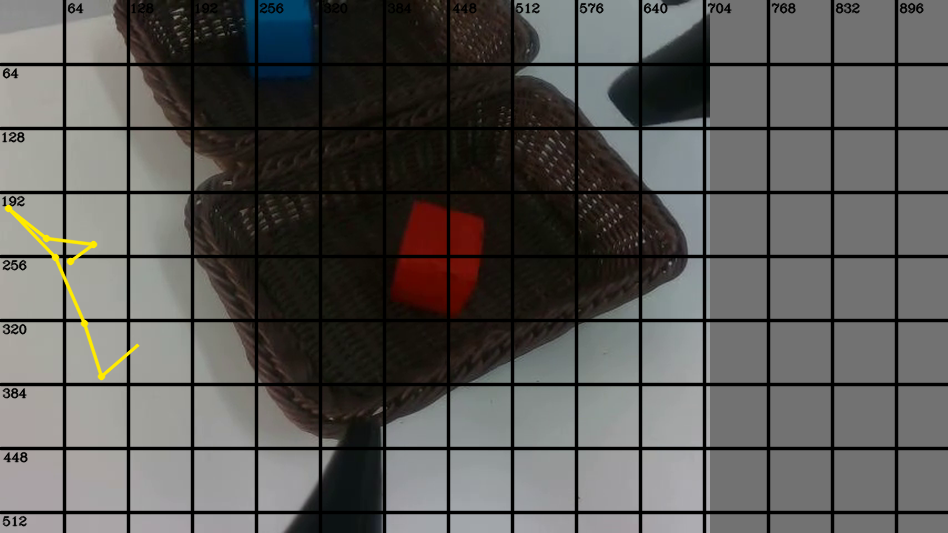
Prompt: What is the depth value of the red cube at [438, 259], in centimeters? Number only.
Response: 42.2

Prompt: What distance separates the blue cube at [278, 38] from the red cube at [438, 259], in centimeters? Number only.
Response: 23.0

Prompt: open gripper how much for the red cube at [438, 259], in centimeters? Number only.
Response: 5.0

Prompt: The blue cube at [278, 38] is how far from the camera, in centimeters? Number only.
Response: 52.6

